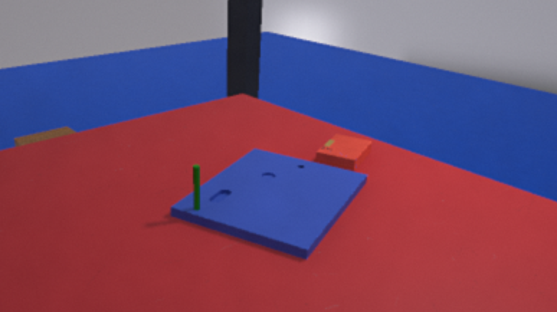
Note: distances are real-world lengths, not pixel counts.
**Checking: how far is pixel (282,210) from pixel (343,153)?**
16.0cm

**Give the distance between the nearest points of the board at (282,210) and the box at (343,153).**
1.8cm

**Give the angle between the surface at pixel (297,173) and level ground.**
1 deg

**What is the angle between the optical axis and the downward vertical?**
67 deg

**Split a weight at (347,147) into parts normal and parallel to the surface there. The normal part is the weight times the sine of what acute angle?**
90 deg

